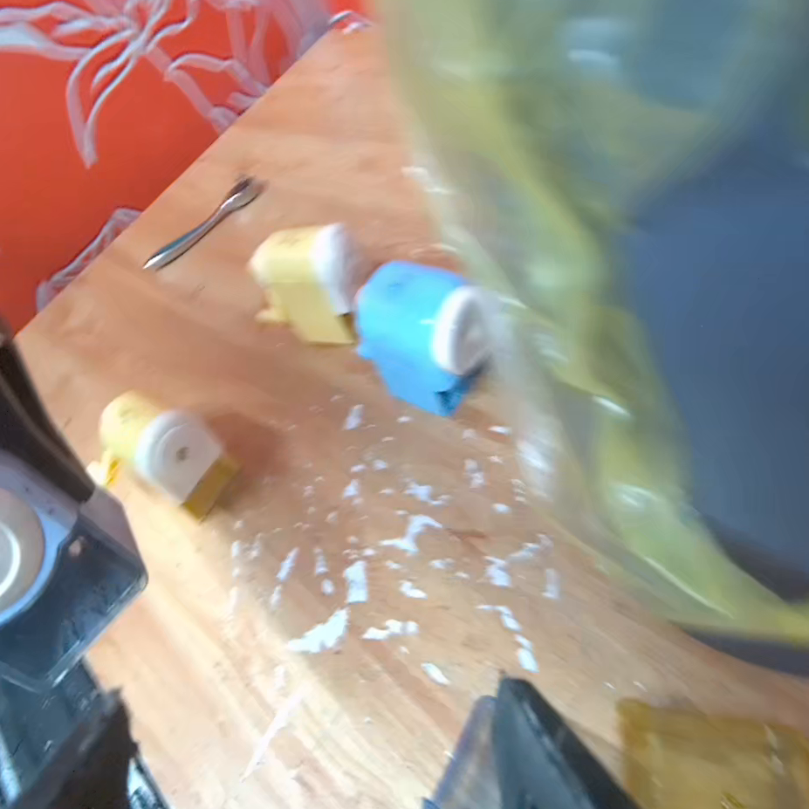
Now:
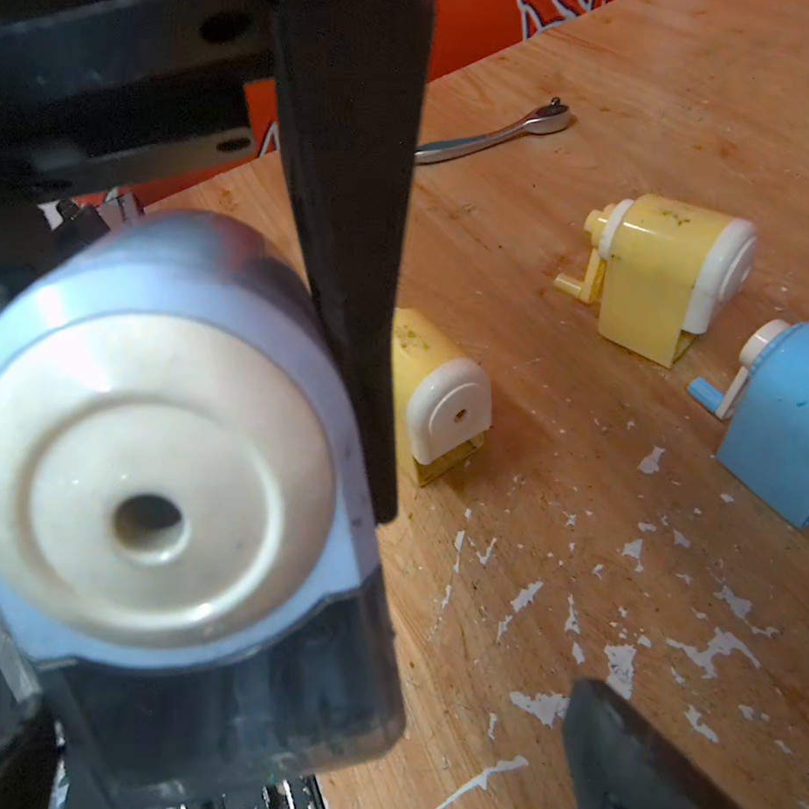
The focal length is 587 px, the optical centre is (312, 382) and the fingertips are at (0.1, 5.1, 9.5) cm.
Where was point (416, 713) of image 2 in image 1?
[226, 698]
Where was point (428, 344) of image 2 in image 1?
[139, 413]
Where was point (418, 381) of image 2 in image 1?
[136, 443]
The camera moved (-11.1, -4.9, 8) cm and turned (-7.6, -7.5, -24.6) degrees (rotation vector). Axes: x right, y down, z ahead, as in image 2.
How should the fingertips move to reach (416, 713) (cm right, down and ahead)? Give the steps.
Match in image 1: (226, 698)
Lens distortion: small
Without the rotation = (226, 698) rotated by (7.6, 7.5, 24.6) degrees = (206, 557)
Shift in x = 206 - 416 = -210 px
Pixels from centre = 206 - 312 = -106 px
Depth = (focal length * move right - pixels from centre * move ahead) / shift = (587 * (-11.1) - (-106) * 8) / (-210) = (-6515.7 - (-848)) / (-210) = -5667.7 / (-210) = 27.0 cm
Right of the camera ~ 4.8 cm
Down from the camera ~ 14.2 cm
Offset = (right, down, depth) - fingertips = (4.8, 14.2, 27.0) - (0.1, 5.1, 9.5) = (4.7, 9.1, 17.5) cm
Is that point where the fingertips would close? no
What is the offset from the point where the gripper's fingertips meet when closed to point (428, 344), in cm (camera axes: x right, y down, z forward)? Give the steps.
Match in image 1: (139, 413)
Lens distortion: small
Without the rotation = (139, 413) rotated by (7.6, 7.5, 24.6) degrees = (236, 280)
Shift in x = 236 - 428 = -192 px
Pixels from centre = 236 - 312 = -76 px
Depth = (focal length * move right - pixels from centre * move ahead) / shift = (587 * (-11.1) - (-76) * 8) / (-192) = (-6515.7 - (-608)) / (-192) = -5907.7 / (-192) = 30.8 cm
Right of the camera = (x - centre x) * depth / focal length = (428 - 312) * 30.8 / 587 = 6.1 cm
Down from the camera = (y - centre y) * depth / focal length = (344 - 382) * 30.8 / 587 = -2.0 cm
Offset = (right, down, depth) - fingertips = (6.1, -2.0, 30.8) - (0.1, 5.1, 9.5) = (6.0, -7.1, 21.3) cm
Is that point where the fingertips would close? no
